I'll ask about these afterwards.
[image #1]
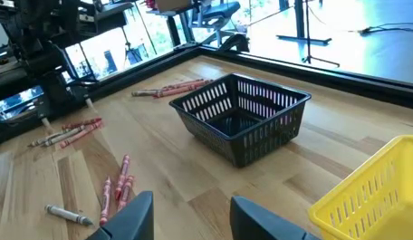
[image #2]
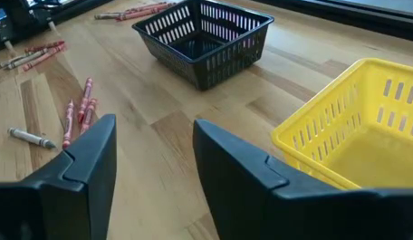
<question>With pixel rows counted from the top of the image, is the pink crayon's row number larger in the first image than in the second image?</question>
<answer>yes</answer>
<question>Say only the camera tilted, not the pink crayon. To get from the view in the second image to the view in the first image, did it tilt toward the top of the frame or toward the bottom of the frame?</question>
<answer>toward the top of the frame</answer>
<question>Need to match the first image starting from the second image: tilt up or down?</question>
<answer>up</answer>
